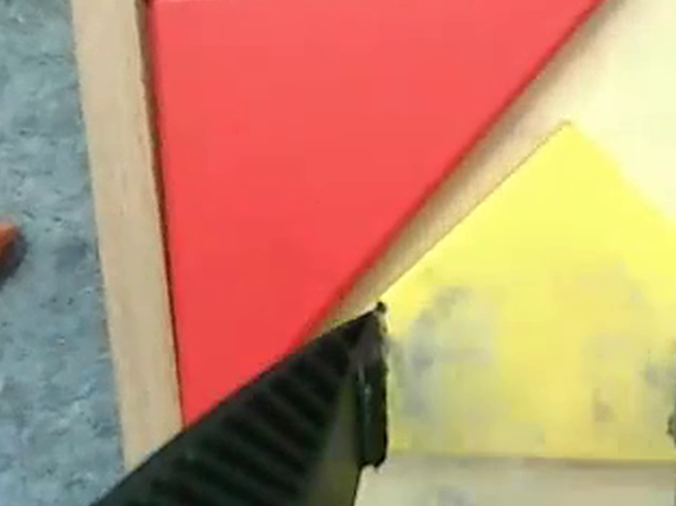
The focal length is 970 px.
| Euclidean the square wooden tray located at x=110, y=230–the red triangle located at x=316, y=108 | 3.6 cm |
| Euclidean the point at x=18, y=301–the point at x=528, y=489 | 8.4 cm |
| Euclidean the point at x=31, y=296–the point at x=574, y=123 | 8.8 cm |
| Euclidean the point at x=185, y=305–the point at x=494, y=159 | 5.1 cm |
| sensor-to-square wooden tray located at x=110, y=230 distance | 14.8 cm |
| the red triangle located at x=316, y=108 distance to camera | 14.0 cm |
| closest to lens, the point at x=574, y=123 or the point at x=31, y=296 | the point at x=574, y=123 |
